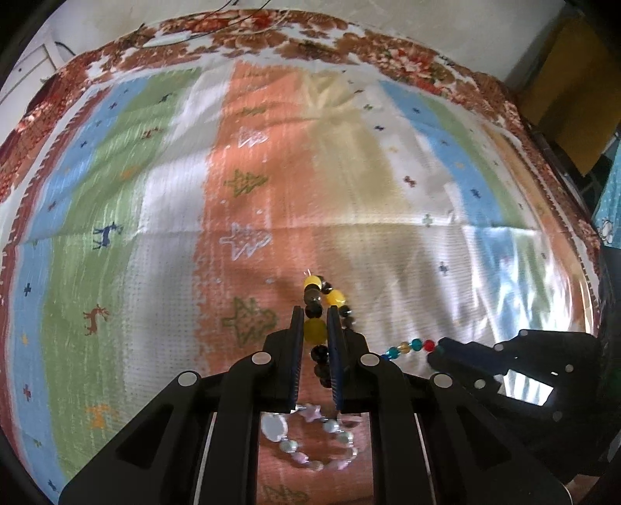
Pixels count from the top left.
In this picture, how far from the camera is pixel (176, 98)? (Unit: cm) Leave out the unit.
26.6
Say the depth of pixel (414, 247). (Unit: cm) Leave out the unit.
22.7
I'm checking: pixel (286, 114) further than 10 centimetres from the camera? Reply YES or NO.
YES
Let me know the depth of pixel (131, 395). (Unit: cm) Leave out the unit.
11.5
